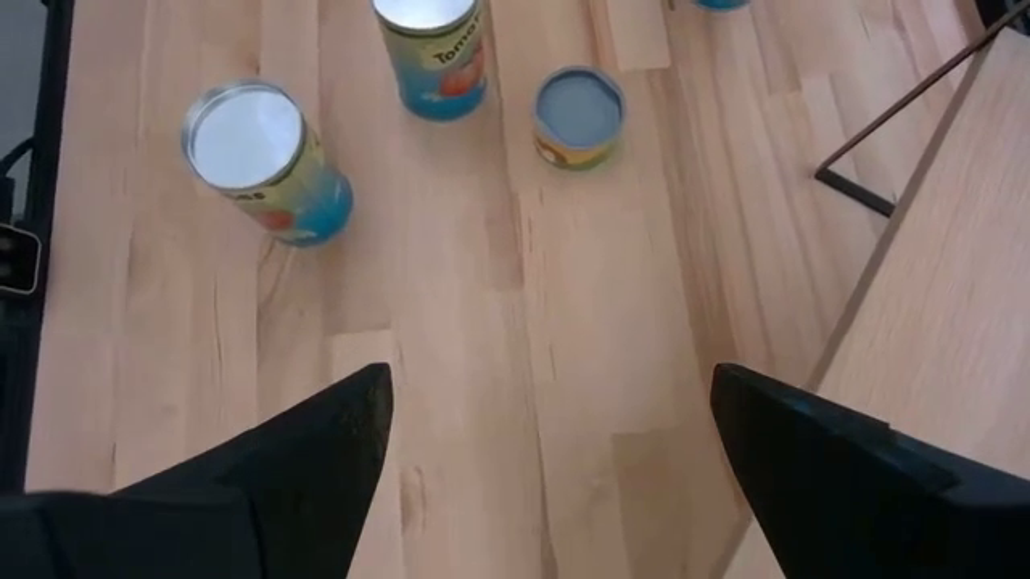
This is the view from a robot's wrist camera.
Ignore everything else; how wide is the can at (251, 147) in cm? 6.0 cm
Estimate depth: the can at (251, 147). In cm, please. 28.7 cm
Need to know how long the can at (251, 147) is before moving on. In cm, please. 11.1 cm
